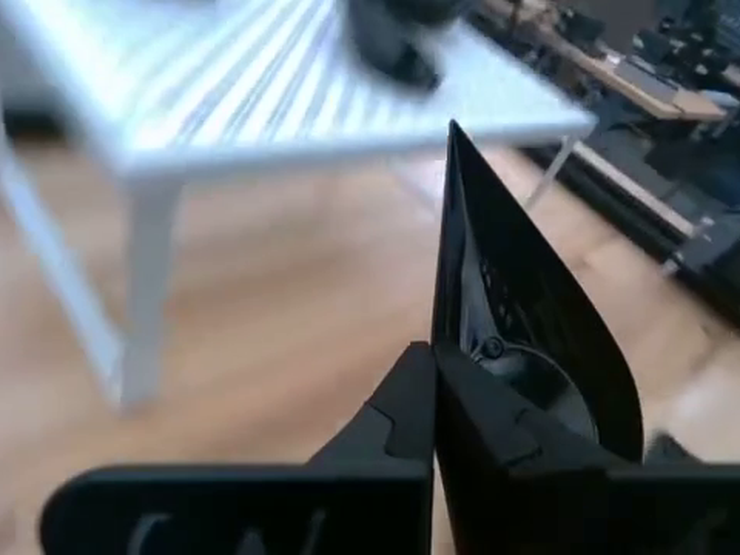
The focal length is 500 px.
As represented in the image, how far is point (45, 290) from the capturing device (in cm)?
25.6

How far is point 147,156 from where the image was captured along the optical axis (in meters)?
0.143

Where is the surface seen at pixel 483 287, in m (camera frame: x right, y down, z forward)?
(0.027, 0.002, 0.117)

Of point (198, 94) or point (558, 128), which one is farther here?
point (558, 128)

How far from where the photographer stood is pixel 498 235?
0.382 ft

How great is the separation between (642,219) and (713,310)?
0.421 feet

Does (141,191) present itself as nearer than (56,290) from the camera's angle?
Yes

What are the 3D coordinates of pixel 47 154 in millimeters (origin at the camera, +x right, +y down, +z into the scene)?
(-208, -79, 328)

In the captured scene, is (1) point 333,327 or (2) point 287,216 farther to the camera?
(2) point 287,216

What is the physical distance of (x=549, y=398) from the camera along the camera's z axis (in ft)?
0.389

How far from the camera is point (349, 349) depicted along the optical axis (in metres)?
0.300

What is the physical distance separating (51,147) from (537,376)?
34.7cm

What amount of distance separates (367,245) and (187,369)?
0.172m

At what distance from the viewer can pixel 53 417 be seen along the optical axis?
214 mm

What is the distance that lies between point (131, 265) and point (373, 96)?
0.130 metres

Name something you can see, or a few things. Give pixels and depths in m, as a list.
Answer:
- pinched plate [532,333]: 0.118 m

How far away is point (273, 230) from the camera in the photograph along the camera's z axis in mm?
357

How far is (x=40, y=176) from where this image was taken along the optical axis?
313 mm
